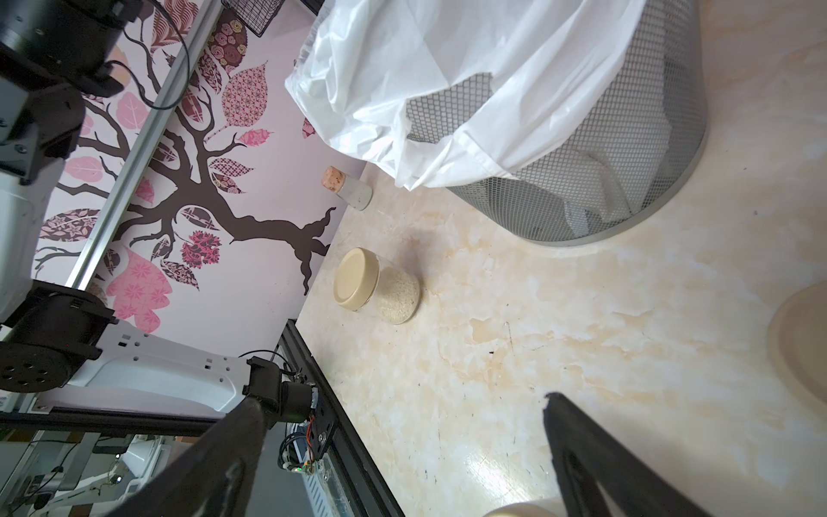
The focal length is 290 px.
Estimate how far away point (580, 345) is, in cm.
26.8
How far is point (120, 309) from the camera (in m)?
0.631
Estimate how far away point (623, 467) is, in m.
0.064
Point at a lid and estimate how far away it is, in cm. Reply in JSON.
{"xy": [357, 273], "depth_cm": 39.5}
